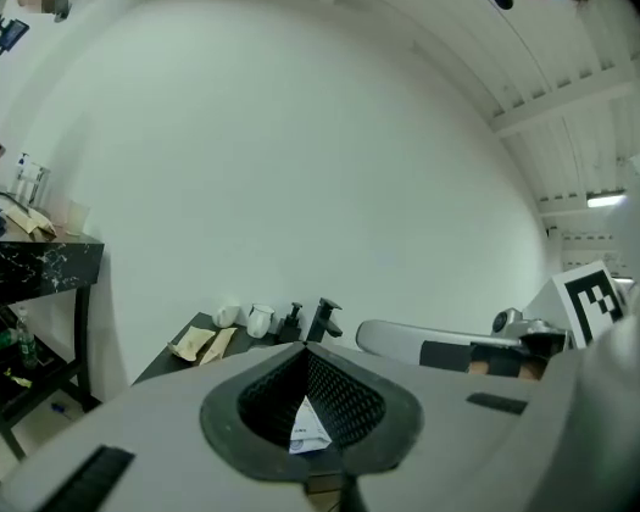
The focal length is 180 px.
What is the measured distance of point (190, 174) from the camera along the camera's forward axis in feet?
1.603

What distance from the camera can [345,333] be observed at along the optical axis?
67.6 centimetres

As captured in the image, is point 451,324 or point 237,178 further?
point 451,324

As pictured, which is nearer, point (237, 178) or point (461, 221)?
point (237, 178)

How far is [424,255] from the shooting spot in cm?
75.5

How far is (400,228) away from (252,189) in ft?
1.885

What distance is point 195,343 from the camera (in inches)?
12.26

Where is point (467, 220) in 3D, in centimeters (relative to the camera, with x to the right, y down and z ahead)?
(77.8, -18.6, 83.4)

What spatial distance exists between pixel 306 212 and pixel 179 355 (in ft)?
1.747

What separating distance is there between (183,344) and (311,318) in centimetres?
42.0

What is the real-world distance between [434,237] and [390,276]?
288 millimetres

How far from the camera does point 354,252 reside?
2.192 feet

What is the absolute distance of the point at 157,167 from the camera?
0.446m

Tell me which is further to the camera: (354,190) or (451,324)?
(451,324)

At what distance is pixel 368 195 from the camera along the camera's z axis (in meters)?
0.672

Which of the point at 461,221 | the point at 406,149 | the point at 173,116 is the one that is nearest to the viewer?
the point at 173,116

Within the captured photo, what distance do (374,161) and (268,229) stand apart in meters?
0.490

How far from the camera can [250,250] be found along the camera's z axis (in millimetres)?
562

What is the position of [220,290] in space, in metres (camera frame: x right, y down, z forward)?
(-0.319, 0.113, 0.533)

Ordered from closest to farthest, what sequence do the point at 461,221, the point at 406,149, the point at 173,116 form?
the point at 173,116
the point at 406,149
the point at 461,221

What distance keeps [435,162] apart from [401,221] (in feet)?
1.196

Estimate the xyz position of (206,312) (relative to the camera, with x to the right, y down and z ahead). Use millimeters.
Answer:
(-366, 188, 518)

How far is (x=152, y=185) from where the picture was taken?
44.5 centimetres
